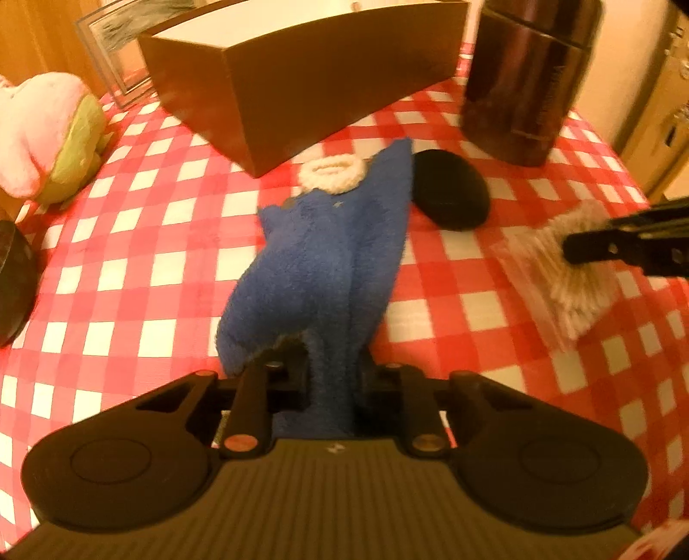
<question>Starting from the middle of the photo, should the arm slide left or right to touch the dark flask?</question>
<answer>Right</answer>
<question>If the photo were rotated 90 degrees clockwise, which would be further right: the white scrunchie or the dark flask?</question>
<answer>The dark flask</answer>
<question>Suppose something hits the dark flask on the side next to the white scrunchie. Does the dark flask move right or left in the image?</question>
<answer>Right</answer>
